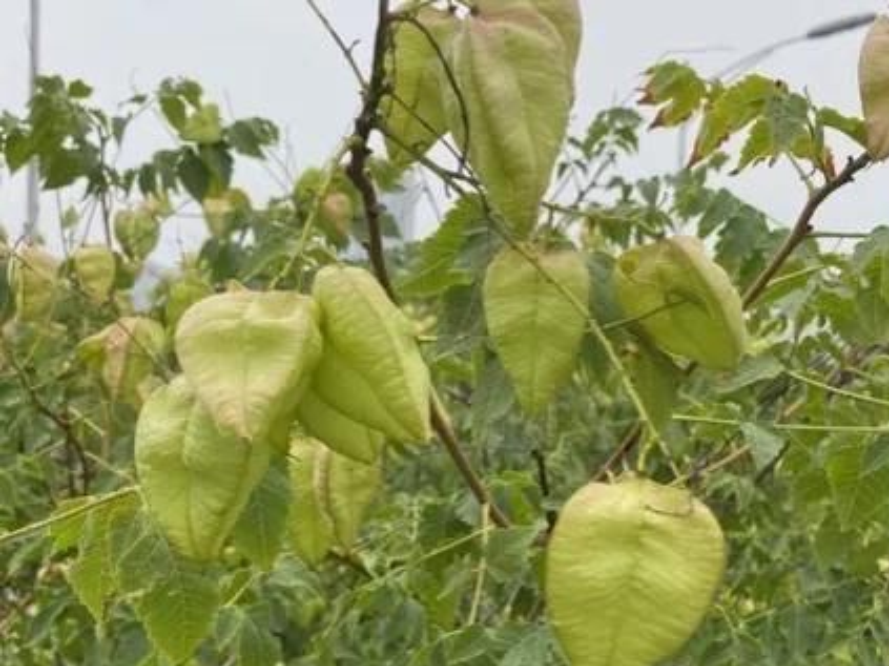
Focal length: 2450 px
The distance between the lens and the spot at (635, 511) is 523 millimetres.
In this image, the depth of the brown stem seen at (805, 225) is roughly 688 millimetres.
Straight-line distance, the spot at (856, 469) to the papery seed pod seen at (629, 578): 194 millimetres.
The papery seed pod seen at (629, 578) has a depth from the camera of 519 millimetres.
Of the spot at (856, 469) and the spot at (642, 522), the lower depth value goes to the spot at (642, 522).
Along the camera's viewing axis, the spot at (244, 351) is 501 millimetres out.
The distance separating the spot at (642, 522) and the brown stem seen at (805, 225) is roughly 194 millimetres.
